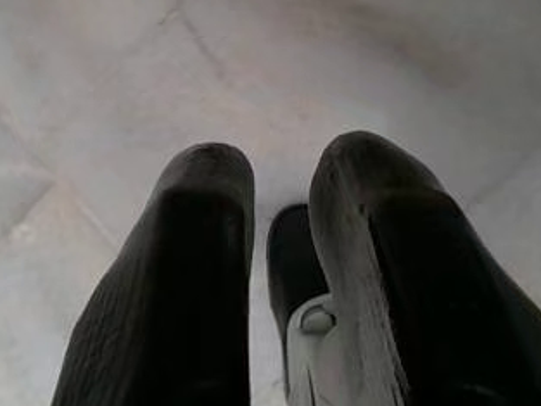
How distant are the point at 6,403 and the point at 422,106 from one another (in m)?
0.488

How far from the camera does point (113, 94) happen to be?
657 mm

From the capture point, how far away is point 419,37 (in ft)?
2.141

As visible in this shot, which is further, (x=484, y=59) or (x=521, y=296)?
(x=484, y=59)

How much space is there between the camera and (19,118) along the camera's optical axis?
2.164ft

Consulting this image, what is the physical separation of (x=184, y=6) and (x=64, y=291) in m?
0.296

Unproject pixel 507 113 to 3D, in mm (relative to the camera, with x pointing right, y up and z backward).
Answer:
(220, 84, -658)

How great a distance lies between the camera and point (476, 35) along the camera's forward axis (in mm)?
653

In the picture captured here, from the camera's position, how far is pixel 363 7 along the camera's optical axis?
0.650 meters

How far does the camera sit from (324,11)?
0.651 m

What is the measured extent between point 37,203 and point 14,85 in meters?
0.116

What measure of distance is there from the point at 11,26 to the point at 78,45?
7.1cm

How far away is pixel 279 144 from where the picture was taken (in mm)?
659

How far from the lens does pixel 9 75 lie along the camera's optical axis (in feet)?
2.156

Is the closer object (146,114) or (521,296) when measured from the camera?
(521,296)

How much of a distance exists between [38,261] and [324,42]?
0.344 m

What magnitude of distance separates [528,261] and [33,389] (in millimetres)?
482

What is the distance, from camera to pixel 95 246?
2.188ft

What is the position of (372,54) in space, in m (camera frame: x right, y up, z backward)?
(0.095, 0.140, -0.653)

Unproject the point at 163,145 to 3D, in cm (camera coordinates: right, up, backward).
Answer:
(-10.3, 5.4, -65.9)

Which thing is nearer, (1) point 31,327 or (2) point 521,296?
(2) point 521,296
